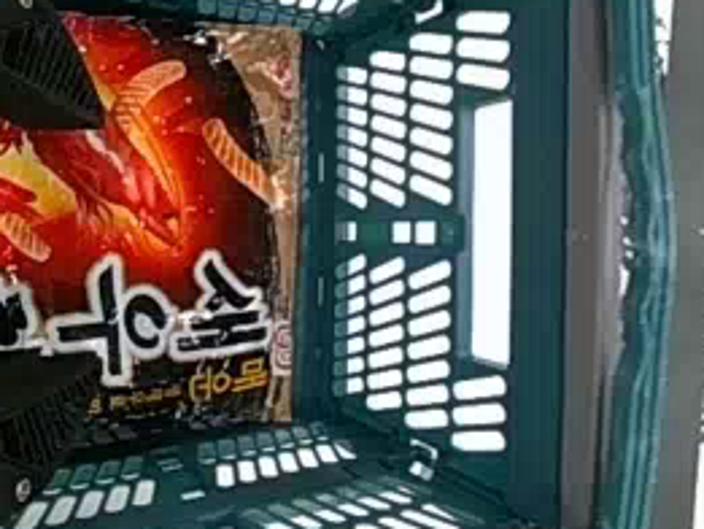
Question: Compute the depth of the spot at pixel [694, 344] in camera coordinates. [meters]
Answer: 1.90 metres

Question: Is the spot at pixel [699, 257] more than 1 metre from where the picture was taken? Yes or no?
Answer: yes

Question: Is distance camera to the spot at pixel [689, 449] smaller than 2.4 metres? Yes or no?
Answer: yes

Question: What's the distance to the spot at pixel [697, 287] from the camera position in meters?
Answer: 1.89 metres

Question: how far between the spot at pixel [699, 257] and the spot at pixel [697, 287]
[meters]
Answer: 0.09 metres

